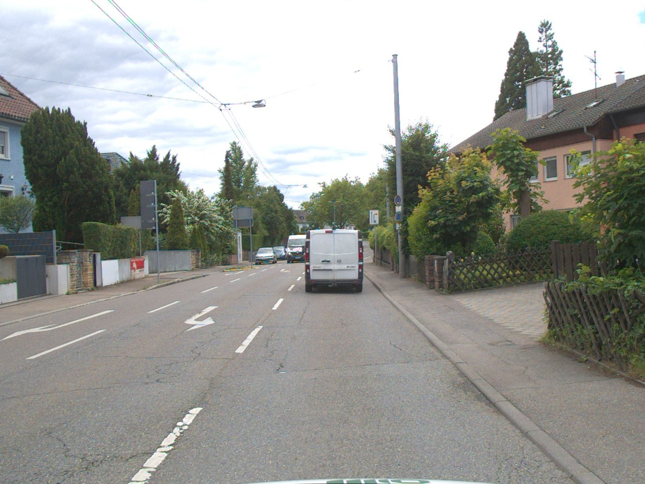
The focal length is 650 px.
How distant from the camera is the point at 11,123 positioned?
32.1m

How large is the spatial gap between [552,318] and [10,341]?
9061mm

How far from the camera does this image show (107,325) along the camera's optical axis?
43.2 ft

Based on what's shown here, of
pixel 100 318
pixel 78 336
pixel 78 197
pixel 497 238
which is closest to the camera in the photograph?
pixel 78 336

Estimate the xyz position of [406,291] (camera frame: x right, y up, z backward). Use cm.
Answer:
(259, -146, -2009)

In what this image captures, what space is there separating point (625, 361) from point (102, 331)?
9010mm

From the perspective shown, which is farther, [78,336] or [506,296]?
[506,296]

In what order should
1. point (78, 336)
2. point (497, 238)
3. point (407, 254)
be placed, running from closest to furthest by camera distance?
point (78, 336)
point (407, 254)
point (497, 238)

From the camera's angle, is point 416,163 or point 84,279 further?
point 416,163

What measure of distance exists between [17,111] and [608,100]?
29.1 metres

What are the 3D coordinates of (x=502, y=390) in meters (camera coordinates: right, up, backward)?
(1.85, -1.46, -6.64)

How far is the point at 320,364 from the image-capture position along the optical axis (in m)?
8.38

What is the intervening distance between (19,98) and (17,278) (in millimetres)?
18779

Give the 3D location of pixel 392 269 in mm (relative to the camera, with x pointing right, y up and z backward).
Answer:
(3555, -1297, -32694)

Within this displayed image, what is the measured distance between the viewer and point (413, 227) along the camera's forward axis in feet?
72.5

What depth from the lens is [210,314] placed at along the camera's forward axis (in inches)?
571

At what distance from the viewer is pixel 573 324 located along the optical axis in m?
8.42

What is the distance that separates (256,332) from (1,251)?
1131 cm

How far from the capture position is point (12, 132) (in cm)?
3228

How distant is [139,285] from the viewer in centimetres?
2644

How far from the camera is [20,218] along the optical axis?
84.3 feet

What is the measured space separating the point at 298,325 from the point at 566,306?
17.5 feet
